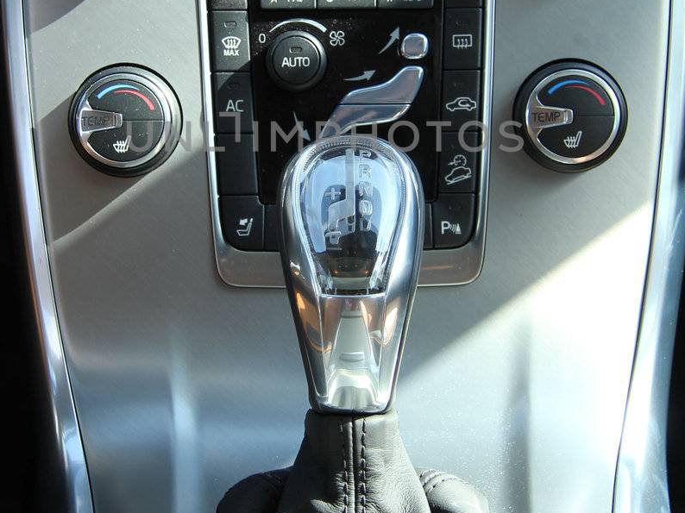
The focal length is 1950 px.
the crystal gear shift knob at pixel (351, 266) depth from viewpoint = 0.593 m.
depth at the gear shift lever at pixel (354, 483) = 0.606 m.
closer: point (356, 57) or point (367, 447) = Point (367, 447).
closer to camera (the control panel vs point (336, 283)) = Point (336, 283).
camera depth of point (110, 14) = 0.704 m.
